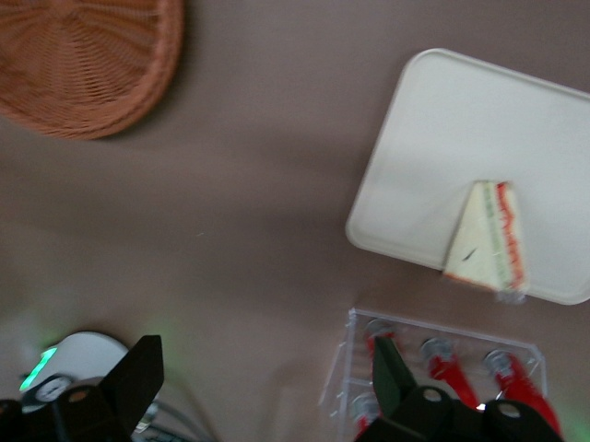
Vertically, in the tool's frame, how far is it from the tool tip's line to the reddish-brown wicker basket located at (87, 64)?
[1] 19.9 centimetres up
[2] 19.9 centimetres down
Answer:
[1] 19.9 centimetres up
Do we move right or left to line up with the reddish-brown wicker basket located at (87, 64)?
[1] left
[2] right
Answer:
[1] left
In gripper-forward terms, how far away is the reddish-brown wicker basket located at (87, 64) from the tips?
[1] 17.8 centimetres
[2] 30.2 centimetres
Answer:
[2] 30.2 centimetres
